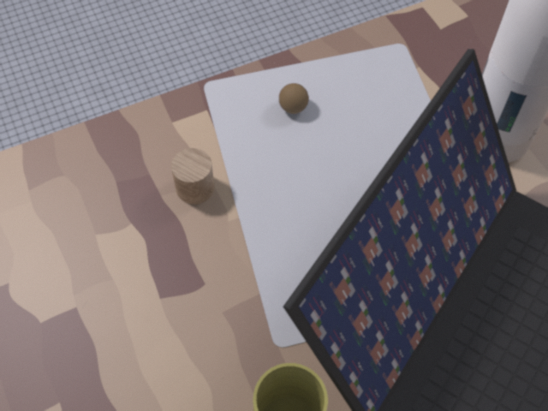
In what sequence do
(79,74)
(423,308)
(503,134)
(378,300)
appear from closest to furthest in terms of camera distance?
(378,300) < (423,308) < (503,134) < (79,74)

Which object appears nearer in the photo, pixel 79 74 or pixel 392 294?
pixel 392 294

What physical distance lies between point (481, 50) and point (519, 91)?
23.2 cm

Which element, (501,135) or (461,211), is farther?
(501,135)

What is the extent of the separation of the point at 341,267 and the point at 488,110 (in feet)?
0.932

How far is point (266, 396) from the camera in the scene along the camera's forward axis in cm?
80.4

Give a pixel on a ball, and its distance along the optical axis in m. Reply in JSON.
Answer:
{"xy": [294, 98], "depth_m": 0.996}

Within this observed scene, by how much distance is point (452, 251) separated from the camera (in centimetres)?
86.9

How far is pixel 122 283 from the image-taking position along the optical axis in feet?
2.977

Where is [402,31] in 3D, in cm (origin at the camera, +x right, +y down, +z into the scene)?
(18.2, -24.6, 110.3)

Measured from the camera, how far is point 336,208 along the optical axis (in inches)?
37.69

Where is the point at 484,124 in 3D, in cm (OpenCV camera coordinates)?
(23.4, -9.0, 86.9)

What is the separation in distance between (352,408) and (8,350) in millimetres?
384

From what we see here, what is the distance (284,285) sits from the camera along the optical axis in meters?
0.906

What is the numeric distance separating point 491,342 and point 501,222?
0.155m

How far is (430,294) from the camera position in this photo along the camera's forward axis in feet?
2.790

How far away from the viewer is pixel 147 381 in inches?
33.46

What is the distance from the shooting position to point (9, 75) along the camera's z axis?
1950 mm
